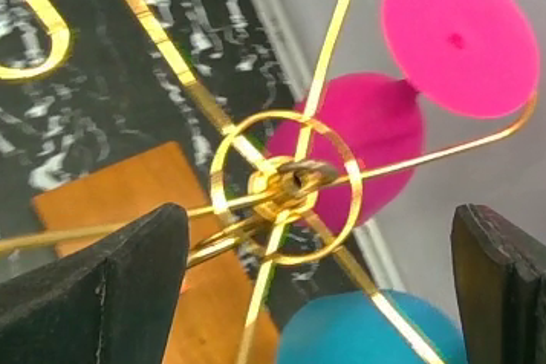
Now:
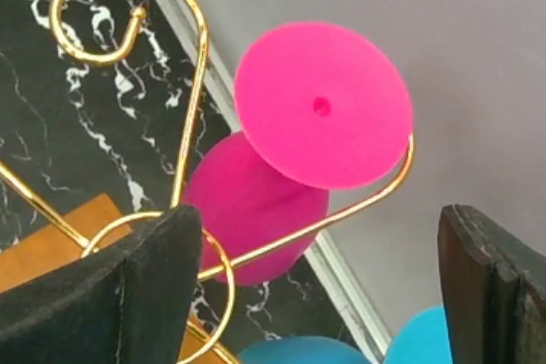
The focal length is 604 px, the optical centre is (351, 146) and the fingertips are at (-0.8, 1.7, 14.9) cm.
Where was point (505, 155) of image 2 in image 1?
out of view
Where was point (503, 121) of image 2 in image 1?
out of view
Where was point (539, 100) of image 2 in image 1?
out of view
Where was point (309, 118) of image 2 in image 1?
[446, 49]
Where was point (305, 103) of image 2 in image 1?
[442, 34]
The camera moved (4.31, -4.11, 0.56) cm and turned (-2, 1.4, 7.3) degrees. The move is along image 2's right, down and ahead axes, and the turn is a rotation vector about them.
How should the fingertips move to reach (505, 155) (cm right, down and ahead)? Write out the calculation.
In image 1: out of view, so can't triangulate
Depth by eye ≈ 37.8 cm
Right of the camera = (x - centre x) · depth / focal length = (505 - 351) · 37.8 / 604 = 9.6 cm
Down from the camera = (y - centre y) · depth / focal length = (155 - 146) · 37.8 / 604 = 0.6 cm
Offset = (right, down, depth) - fingertips = (9.6, 0.6, 37.8) - (-0.8, 1.7, 14.9) = (10.4, -1.1, 22.9) cm
Between the fingers? no
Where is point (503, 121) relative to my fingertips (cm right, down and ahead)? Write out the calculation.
In image 1: out of view, so can't triangulate
Depth by eye ≈ 36.6 cm
Right of the camera = (x - centre x) · depth / focal length = (503 - 351) · 36.6 / 604 = 9.2 cm
Down from the camera = (y - centre y) · depth / focal length = (121 - 146) · 36.6 / 604 = -1.5 cm
Offset = (right, down, depth) - fingertips = (9.2, -1.5, 36.6) - (-0.8, 1.7, 14.9) = (10.0, -3.2, 21.7) cm
Between the fingers? no
